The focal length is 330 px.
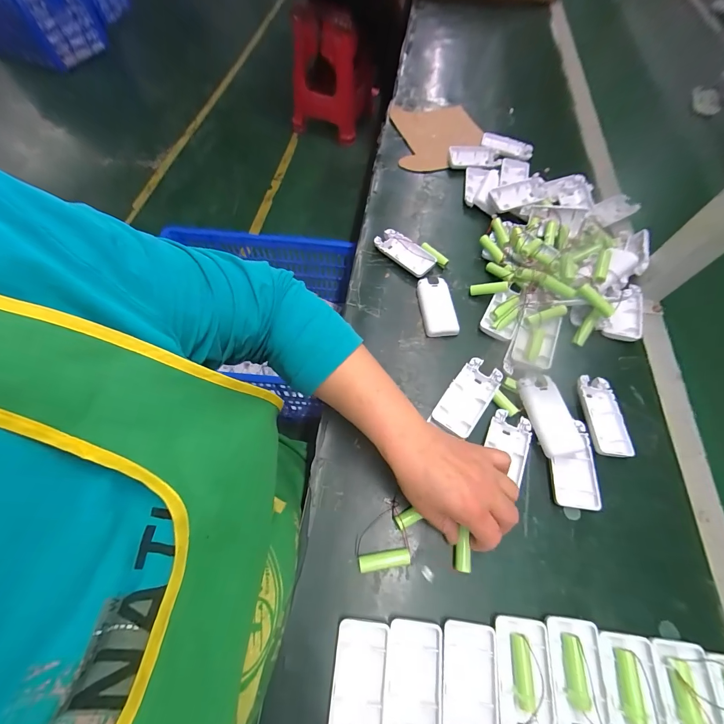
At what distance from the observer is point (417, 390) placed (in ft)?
1.311

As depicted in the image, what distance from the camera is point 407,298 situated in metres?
0.460

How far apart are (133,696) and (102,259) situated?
0.226 metres

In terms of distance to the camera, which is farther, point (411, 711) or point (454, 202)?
point (454, 202)

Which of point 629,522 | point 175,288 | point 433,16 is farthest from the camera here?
point 433,16

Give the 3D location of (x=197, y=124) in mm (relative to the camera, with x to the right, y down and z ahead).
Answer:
(-923, -1334, 1834)

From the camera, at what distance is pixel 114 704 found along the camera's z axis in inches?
6.24

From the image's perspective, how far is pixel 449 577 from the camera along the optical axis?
0.318 metres

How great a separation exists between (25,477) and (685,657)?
49.3 centimetres

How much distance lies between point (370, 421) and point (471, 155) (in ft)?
1.769

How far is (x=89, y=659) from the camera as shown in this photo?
0.154 metres

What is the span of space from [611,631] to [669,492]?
0.161 metres

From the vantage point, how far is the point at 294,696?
27.7 cm

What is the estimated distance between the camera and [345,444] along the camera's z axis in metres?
0.374

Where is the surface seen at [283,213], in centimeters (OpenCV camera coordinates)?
(-48.0, -91.0, 199.5)

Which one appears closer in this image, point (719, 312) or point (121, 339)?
point (121, 339)

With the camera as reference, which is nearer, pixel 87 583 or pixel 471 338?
pixel 87 583

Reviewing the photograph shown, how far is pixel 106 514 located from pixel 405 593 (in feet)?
0.866

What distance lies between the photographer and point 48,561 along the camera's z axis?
150 millimetres

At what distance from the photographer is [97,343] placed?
6.98 inches

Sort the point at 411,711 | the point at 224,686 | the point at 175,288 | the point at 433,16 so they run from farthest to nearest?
the point at 433,16
the point at 411,711
the point at 175,288
the point at 224,686

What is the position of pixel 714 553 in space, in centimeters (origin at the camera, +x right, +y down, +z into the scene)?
(35.7, 19.3, 33.0)

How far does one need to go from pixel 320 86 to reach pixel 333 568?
6.995 ft
